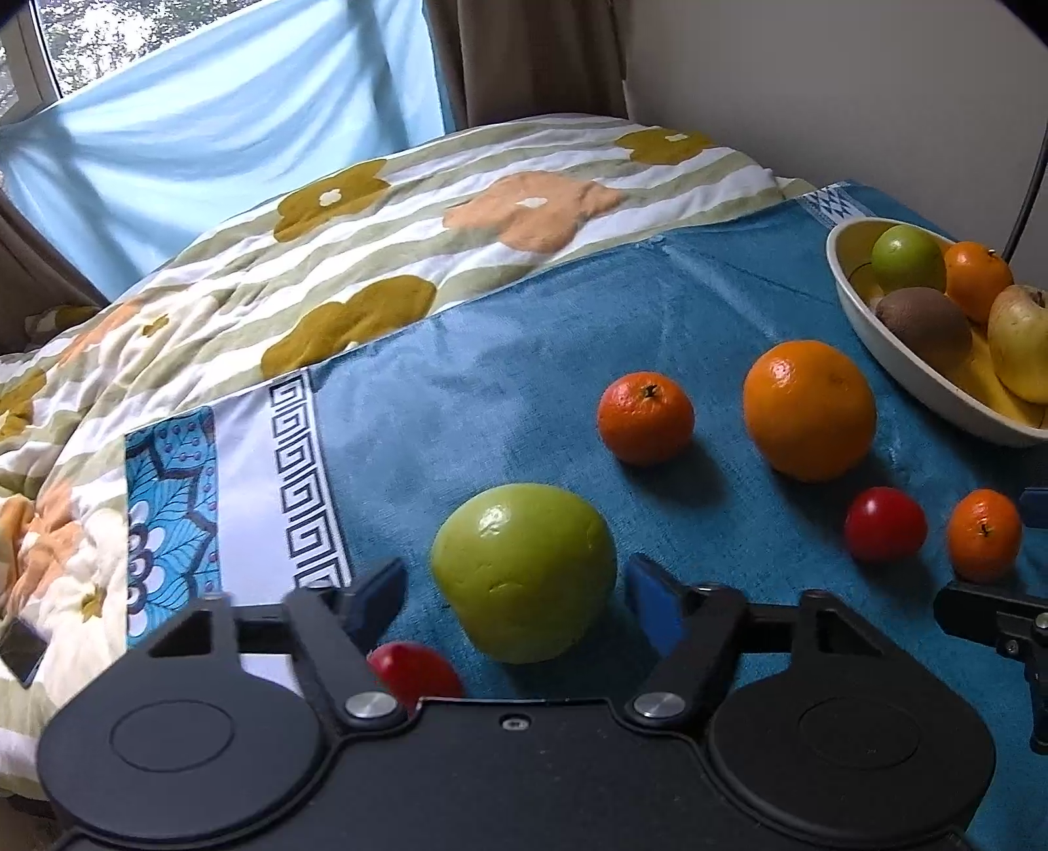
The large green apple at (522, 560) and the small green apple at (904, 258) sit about 27 centimeters from each other.
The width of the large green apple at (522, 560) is 5 centimeters.
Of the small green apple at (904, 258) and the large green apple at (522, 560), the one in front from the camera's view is the large green apple.
